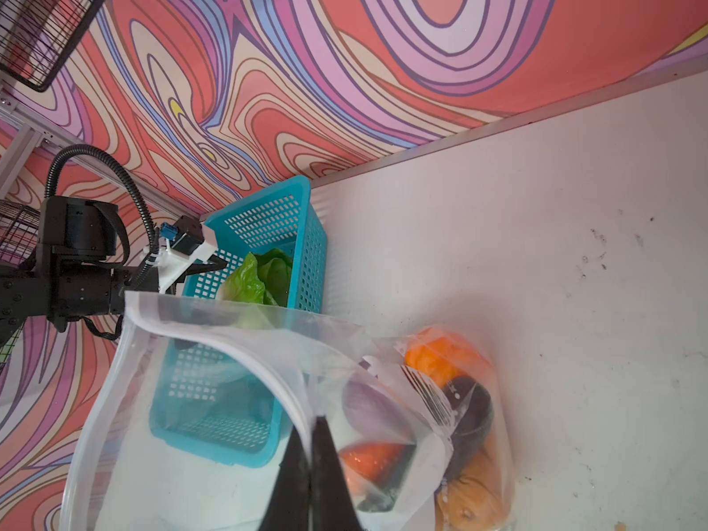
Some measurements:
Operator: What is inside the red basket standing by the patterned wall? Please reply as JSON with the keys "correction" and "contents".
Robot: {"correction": "the basket is blue, not red", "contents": "a leafy green vegetable"}
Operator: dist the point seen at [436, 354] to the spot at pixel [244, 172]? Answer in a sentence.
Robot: The straight-line distance between the point seen at [436, 354] and the spot at pixel [244, 172] is 54.6 centimeters.
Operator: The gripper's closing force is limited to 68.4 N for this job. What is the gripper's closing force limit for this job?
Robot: The closing force is limited to 68.4 N.
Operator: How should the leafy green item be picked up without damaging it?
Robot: Grip it gently around its thicker part, since squeezing hard could bruise or tear the leaves.
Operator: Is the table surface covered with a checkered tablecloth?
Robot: No, it's bare.
